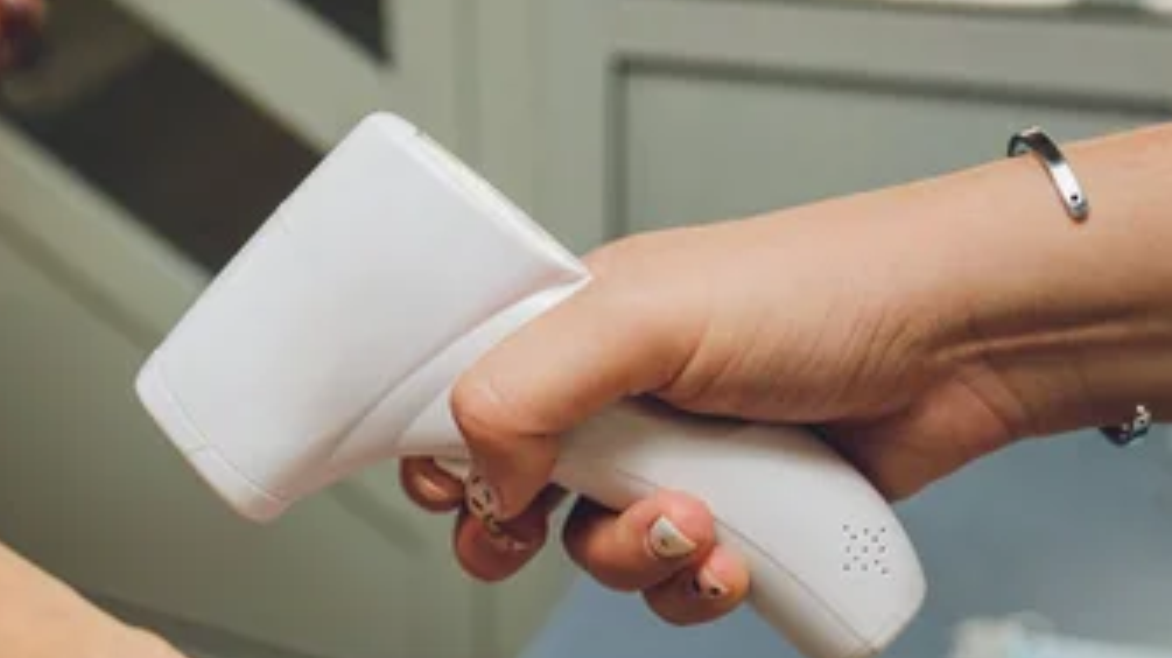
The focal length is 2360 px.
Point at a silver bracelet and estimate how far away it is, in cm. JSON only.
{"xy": [1075, 215], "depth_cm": 49.9}
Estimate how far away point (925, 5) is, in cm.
83.9
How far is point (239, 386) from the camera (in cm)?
49.2
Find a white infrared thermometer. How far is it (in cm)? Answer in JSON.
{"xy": [435, 309], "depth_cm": 48.3}
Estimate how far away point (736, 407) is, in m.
0.511
